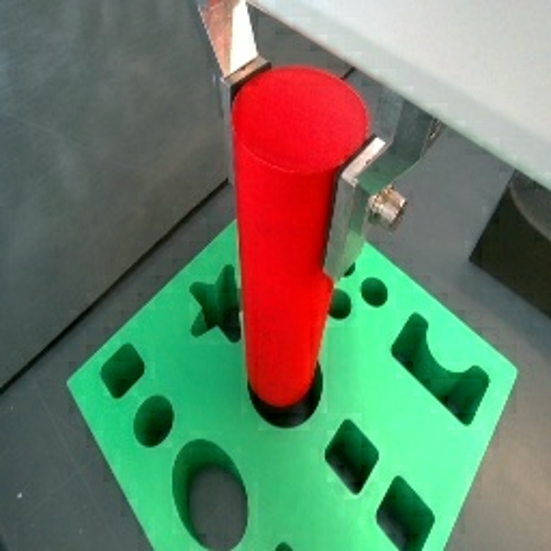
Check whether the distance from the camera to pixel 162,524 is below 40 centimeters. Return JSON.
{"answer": true}
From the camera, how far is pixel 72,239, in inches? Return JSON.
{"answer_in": 12.3}
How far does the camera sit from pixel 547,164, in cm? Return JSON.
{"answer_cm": 6.1}
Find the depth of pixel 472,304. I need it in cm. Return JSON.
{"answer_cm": 32.5}
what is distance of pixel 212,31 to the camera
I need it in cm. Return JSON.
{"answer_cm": 12.4}
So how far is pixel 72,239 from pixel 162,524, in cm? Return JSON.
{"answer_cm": 21.4}
